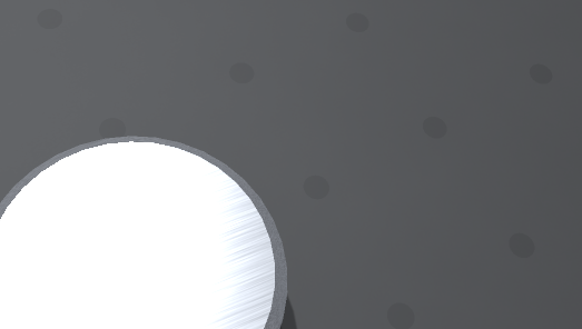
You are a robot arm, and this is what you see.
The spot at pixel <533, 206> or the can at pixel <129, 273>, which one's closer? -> can at pixel <129, 273>
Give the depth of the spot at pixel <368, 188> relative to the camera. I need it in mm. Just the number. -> 294
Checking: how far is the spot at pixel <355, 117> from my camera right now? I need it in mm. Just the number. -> 305
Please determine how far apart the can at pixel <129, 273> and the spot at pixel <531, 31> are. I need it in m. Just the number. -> 0.187
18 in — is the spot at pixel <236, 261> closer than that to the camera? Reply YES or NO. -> YES
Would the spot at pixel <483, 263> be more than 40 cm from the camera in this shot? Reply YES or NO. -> NO
